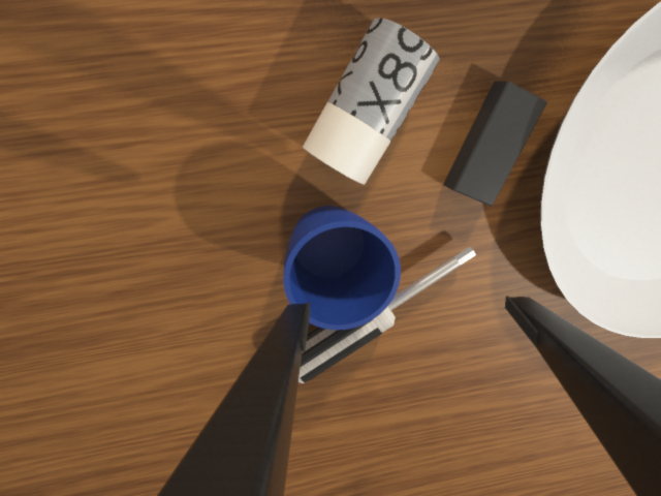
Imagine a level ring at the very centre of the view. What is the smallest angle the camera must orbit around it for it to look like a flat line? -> 68 deg
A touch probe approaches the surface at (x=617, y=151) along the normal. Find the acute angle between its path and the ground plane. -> 90 deg
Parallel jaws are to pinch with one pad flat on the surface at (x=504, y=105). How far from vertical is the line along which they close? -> 1 deg
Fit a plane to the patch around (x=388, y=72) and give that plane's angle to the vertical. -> 79 deg
